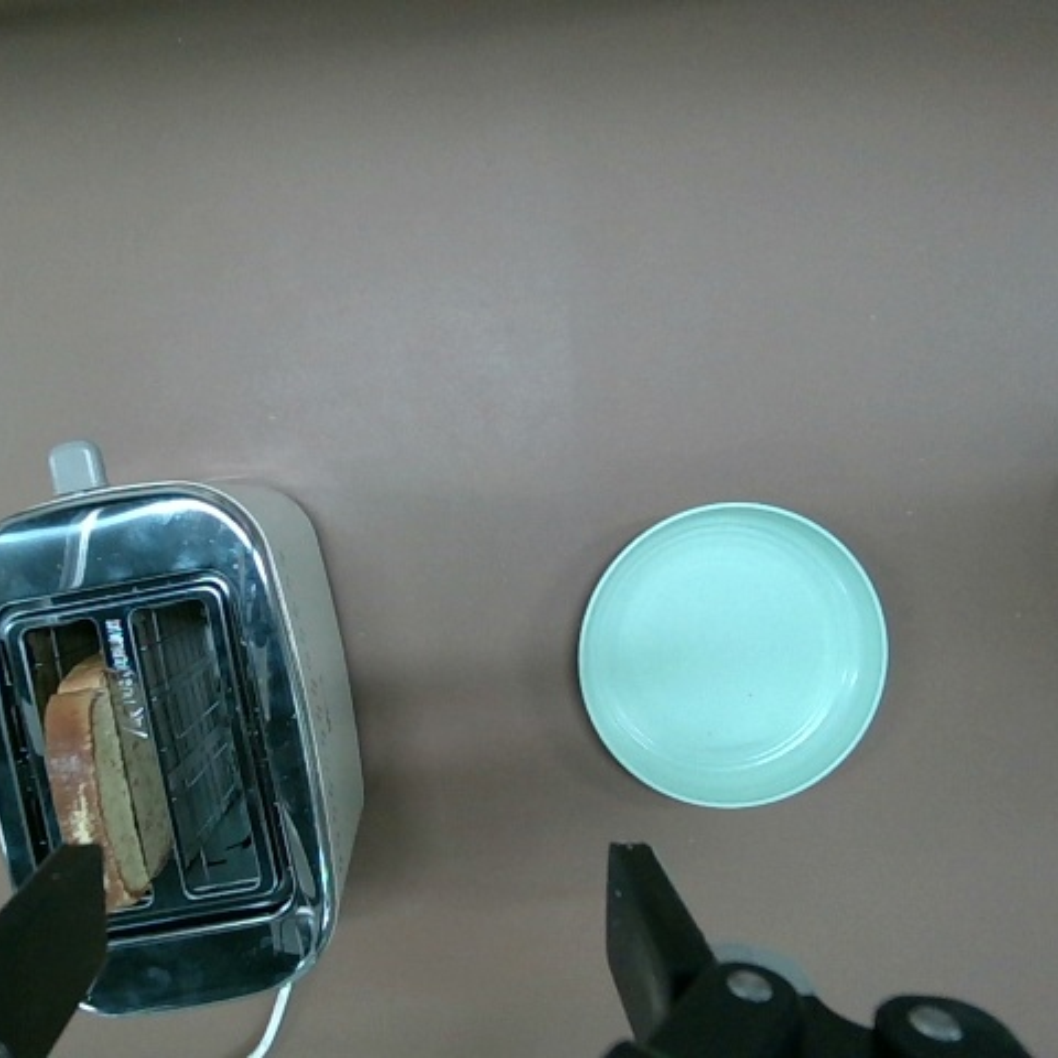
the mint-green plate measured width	20 cm
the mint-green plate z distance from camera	56 cm
